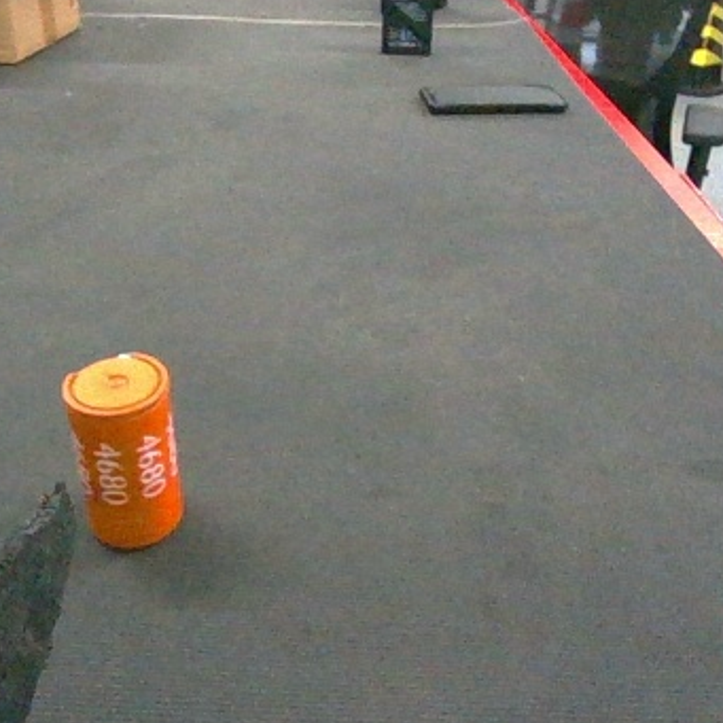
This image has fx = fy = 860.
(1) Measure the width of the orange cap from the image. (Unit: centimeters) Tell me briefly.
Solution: In reality, the orange cap is 4.1 cm wide.
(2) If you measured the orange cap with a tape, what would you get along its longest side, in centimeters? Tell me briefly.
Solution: Measured along its longest side, the orange cap is about 8.9 cm.
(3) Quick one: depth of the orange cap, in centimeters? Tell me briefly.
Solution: The orange cap has a depth from the camera of 36.0 cm.
